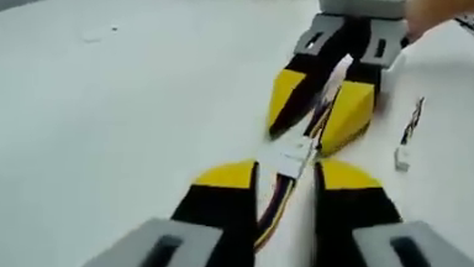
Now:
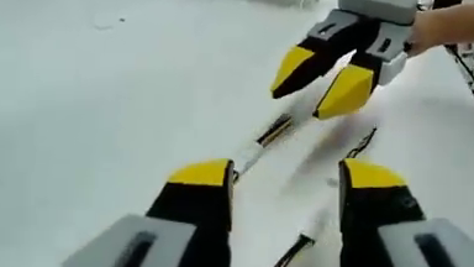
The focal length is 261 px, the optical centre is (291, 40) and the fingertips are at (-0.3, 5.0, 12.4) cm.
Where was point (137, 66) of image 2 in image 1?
[138, 74]
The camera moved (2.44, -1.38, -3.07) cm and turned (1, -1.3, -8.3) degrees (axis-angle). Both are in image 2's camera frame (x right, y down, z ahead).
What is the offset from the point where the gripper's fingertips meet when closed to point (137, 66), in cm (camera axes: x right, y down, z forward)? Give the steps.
In image 1: (138, 74)
Lens distortion: too large to triangulate
Estimated depth: about 25.7 cm
Right of the camera: about -17.4 cm
Down from the camera: about 2.9 cm
From the fingertips = (right, down, depth) - fingertips = (-17.4, 2.9, 25.7) - (-0.3, 5.0, 12.4) = (-17.1, -2.1, 13.3) cm
If I closed now, would that point be between the fingertips? no
